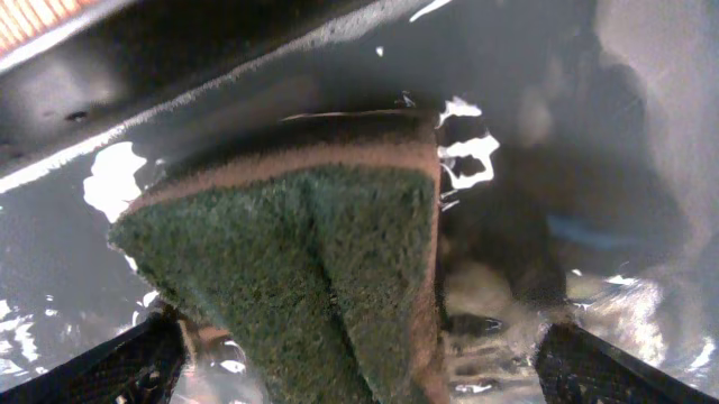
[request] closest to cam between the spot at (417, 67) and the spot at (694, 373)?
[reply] the spot at (417, 67)
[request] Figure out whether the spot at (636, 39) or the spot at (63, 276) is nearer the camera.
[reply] the spot at (636, 39)
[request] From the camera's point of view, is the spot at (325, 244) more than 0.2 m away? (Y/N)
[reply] N
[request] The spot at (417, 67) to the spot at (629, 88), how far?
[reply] approximately 0.040 m
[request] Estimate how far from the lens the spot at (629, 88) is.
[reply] approximately 0.068 m
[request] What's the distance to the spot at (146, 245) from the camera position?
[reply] approximately 0.065 m
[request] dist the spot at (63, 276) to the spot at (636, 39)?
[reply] approximately 0.131 m
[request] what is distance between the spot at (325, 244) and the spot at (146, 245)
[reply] approximately 0.032 m
